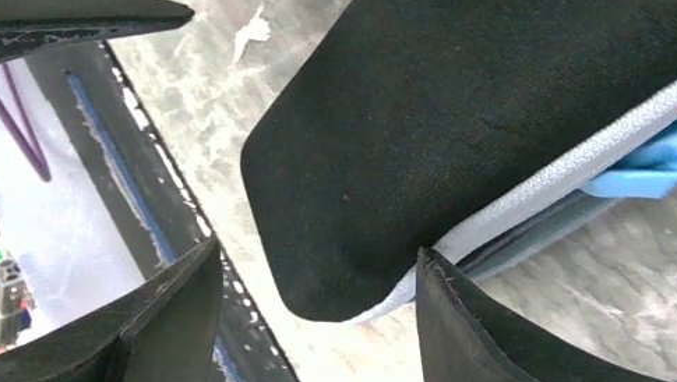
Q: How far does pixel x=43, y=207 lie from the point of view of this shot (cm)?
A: 60.4 cm.
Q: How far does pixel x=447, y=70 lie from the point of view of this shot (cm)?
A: 13.2 cm.
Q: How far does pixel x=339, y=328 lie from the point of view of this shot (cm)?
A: 29.1 cm.
